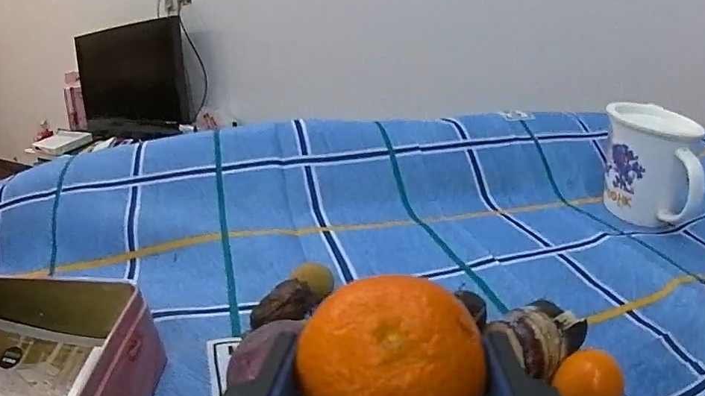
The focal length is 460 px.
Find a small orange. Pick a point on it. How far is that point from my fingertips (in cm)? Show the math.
Where the fingertips would meet: at (391, 347), depth: about 13.1 cm
Small orange: at (389, 356), depth: about 9.4 cm
Forward = object depth - fingertip depth = 9.4 - 13.1 = -3.7 cm
Right of the fingertips: about 0.0 cm
Down from the fingertips: about -0.8 cm
Distance = sqrt(forward^2 + right^2 + down^2) = sqrt((-3.7)^2 + 0.0^2 + (-0.8)^2) = 3.8 cm
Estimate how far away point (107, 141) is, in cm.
175.1
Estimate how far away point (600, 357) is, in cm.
18.8
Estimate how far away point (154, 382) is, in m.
0.203
